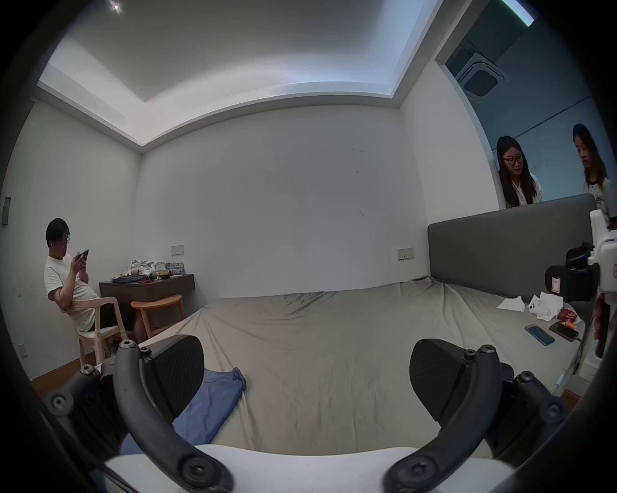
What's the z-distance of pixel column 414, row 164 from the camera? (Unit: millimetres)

Close to 1517 mm.

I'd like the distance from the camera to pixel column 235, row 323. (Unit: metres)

Its depth is about 0.939 m.

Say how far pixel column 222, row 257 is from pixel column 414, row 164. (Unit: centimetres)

Roughly 204.9 cm in a straight line.

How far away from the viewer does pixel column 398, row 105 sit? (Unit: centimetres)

Roughly 146.4 cm from the viewpoint.

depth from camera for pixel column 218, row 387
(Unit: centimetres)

Its depth is about 38.0 cm.

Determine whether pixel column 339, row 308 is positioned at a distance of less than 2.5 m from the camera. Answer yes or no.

yes

